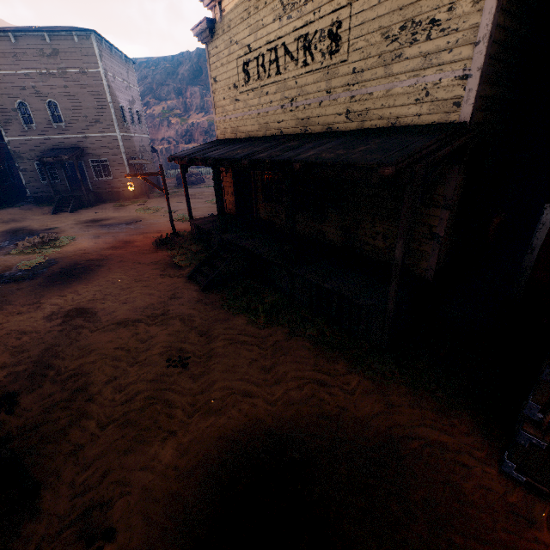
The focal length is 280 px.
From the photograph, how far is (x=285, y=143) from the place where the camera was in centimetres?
751

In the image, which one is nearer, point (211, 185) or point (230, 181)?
point (230, 181)

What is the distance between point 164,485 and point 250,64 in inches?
442

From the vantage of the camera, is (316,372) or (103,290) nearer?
(316,372)

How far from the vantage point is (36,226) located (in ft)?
54.5

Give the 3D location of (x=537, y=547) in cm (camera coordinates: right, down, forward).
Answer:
(286, 298, 300)

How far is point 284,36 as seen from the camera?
7711mm

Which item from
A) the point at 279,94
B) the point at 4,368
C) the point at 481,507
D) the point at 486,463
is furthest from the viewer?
the point at 279,94

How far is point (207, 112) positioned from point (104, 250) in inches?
1689

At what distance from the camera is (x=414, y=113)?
564cm

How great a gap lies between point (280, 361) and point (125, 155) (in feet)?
75.5

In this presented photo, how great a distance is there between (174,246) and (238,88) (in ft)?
22.0

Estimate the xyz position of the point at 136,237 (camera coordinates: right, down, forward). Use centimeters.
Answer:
(-702, -189, 1391)

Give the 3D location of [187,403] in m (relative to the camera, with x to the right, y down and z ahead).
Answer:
(-1.54, 2.27, 4.86)

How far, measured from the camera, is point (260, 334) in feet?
21.4

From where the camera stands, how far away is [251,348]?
6.07m

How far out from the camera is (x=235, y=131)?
1097cm

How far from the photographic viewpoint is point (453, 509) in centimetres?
335

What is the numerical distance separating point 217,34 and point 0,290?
38.5 ft

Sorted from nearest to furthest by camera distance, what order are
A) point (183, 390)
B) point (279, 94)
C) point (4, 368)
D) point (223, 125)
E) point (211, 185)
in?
point (183, 390) → point (4, 368) → point (279, 94) → point (223, 125) → point (211, 185)

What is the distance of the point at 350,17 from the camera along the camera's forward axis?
6.12 meters

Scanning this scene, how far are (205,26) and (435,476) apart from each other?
14.0 m
